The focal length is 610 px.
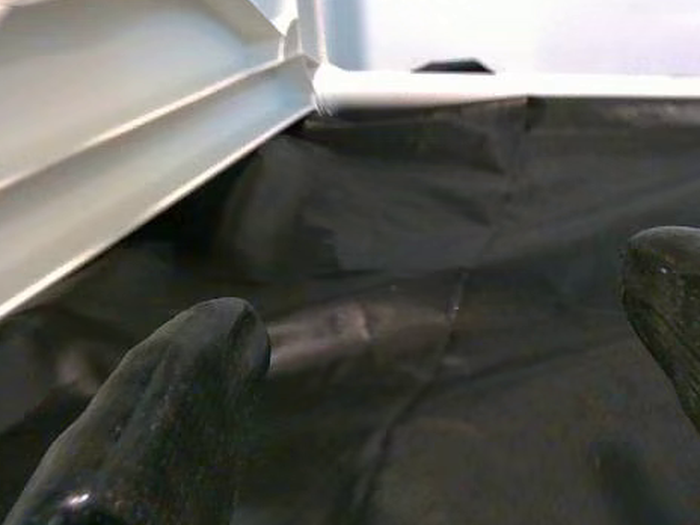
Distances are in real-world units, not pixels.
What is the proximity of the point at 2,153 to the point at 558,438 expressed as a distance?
0.230 meters

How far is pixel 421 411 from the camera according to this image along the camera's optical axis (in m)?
0.219

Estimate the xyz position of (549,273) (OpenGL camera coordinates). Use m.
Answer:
(0.103, -0.006, -0.311)

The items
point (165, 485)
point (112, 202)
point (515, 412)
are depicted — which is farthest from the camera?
point (112, 202)

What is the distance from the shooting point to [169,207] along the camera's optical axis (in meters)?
0.362

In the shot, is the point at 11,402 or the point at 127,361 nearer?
the point at 127,361

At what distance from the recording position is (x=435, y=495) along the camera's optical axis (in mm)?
184

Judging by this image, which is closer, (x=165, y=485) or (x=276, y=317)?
(x=165, y=485)

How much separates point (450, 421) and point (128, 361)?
15.4 cm

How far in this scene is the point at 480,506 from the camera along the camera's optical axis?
180 mm

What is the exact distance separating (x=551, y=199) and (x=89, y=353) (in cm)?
29.1

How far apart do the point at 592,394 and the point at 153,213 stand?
232 millimetres

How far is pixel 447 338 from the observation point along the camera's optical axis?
26.2cm

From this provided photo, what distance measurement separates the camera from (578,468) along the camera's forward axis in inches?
7.50

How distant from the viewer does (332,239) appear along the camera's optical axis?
1.171 feet

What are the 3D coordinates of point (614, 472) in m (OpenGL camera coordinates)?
(0.082, -0.065, -0.188)

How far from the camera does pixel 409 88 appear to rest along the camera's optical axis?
17.56 inches

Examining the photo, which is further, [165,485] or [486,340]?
[486,340]

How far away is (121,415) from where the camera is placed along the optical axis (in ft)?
0.227

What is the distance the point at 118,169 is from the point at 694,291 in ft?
0.908

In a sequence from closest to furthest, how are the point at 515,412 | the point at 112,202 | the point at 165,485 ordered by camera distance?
the point at 165,485, the point at 515,412, the point at 112,202

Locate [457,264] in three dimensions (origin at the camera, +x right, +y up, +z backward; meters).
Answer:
(0.058, -0.001, -0.325)
